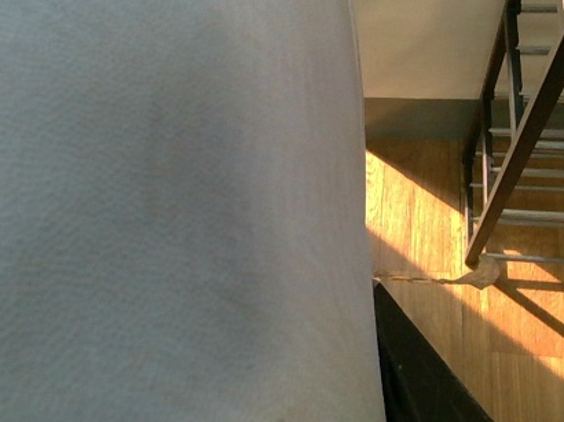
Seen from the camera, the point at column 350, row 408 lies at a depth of 6.8 centimeters.
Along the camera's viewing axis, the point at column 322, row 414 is 6.5 centimeters out.
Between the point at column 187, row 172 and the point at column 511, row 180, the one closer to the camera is the point at column 187, row 172.
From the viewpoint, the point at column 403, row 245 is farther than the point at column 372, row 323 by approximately 65.9 centimeters.
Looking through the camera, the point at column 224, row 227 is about 6.6 centimeters away.
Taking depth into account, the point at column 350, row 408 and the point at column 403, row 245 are 68.8 centimeters apart.
